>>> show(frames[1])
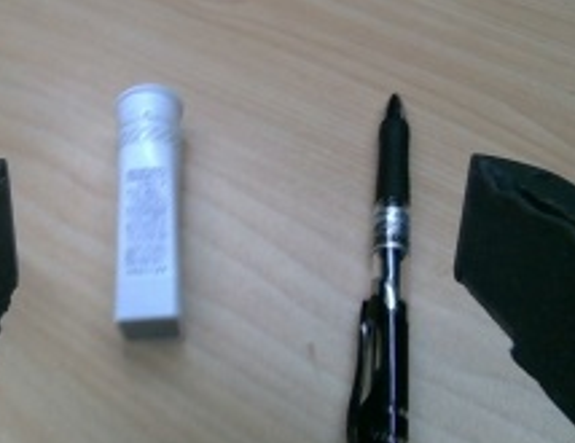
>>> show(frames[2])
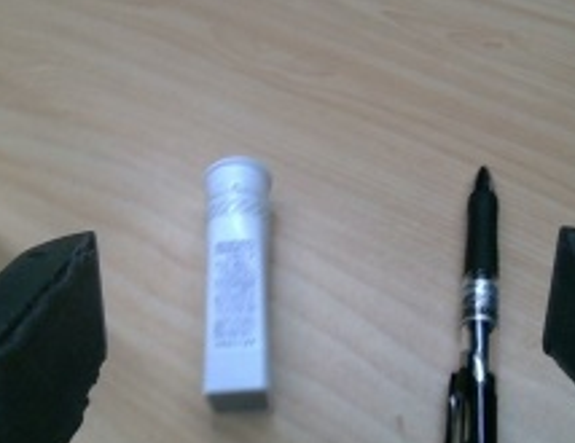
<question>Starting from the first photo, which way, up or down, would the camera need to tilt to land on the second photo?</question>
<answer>up</answer>
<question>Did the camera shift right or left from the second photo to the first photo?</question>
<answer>right</answer>
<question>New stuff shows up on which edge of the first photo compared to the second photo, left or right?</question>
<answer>right</answer>
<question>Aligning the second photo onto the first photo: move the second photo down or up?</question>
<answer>up</answer>
